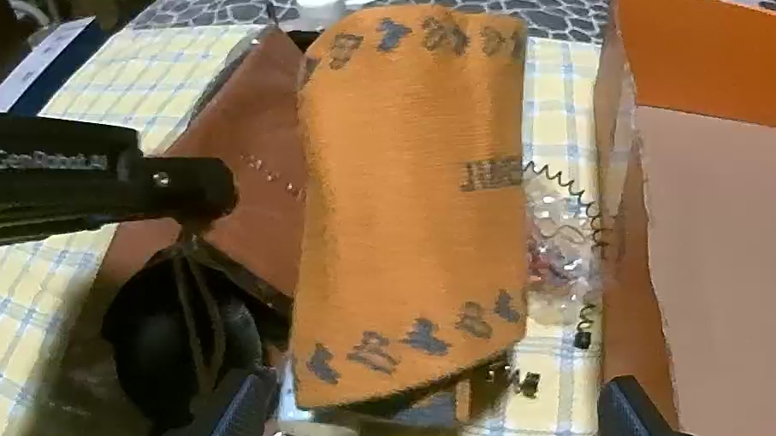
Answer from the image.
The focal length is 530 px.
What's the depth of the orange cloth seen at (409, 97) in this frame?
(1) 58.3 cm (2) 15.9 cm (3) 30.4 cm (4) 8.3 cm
(2) 15.9 cm
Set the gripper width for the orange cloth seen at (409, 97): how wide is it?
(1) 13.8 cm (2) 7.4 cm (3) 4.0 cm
(2) 7.4 cm
